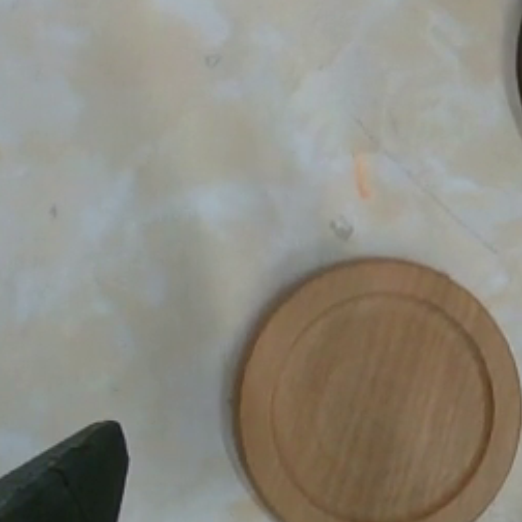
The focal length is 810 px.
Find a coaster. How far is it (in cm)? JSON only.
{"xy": [378, 388], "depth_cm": 24.1}
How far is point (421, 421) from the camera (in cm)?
24.5
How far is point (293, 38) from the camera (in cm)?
24.3
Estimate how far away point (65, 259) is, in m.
0.224
